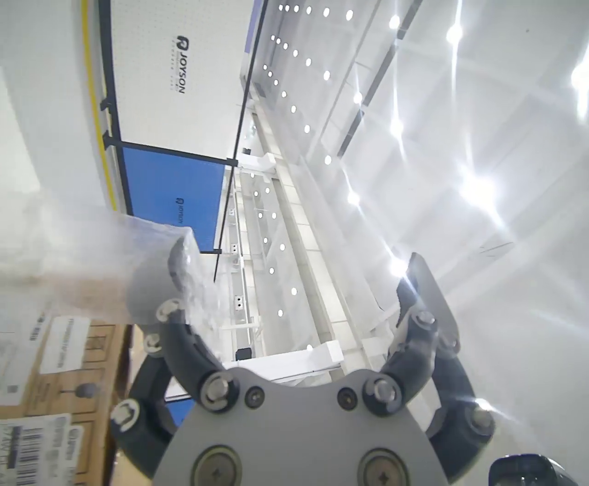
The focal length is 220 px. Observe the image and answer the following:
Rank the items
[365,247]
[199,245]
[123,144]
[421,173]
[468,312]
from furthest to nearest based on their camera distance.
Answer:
[365,247], [421,173], [468,312], [199,245], [123,144]

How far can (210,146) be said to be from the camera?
7.017ft

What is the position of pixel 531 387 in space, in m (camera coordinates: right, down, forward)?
(3.666, 2.322, 3.094)

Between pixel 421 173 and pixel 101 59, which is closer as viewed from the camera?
pixel 101 59

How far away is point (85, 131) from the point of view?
1.530 metres

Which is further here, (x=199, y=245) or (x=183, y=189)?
(x=199, y=245)

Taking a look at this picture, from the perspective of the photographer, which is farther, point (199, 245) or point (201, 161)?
point (199, 245)

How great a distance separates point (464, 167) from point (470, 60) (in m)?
2.138

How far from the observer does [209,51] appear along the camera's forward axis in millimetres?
1621

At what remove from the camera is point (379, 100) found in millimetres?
5662

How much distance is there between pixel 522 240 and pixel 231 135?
4.646m

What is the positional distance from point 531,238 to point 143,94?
540.2 centimetres

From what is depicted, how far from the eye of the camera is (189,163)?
2.212 m

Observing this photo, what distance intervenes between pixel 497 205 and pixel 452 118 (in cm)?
200.2

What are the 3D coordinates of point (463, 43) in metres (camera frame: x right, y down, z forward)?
(3.270, -4.026, 4.013)

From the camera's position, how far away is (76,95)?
1.335 m

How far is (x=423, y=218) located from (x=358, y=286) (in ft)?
7.510

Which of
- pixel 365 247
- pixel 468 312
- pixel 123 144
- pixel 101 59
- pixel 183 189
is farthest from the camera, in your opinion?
pixel 365 247

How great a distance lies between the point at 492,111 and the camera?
372.9 cm

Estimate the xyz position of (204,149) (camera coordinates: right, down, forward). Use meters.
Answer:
(-0.968, -0.931, 2.150)

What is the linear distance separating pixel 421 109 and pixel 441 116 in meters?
0.538

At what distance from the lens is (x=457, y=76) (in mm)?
4178

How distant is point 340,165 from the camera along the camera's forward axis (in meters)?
6.684
